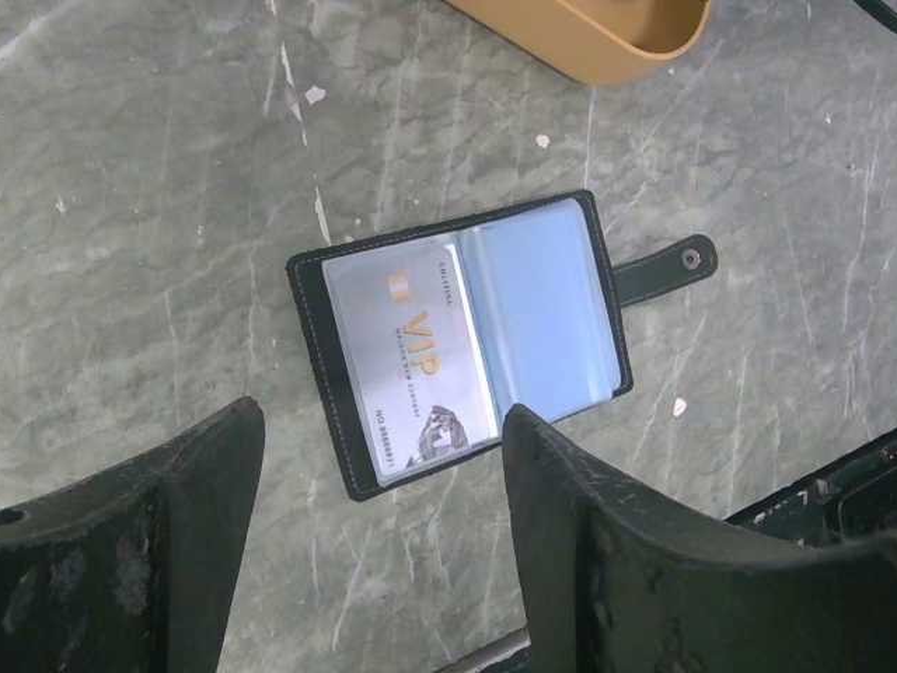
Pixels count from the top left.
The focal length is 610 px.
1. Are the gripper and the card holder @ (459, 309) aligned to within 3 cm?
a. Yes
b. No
b.
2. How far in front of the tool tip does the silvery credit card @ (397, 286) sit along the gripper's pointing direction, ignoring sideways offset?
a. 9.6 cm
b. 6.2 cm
a.
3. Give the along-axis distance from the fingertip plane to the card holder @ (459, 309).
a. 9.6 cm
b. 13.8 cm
a.
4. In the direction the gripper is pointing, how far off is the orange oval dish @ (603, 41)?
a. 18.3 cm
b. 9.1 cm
a.
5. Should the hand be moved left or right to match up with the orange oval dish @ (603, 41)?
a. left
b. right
b.
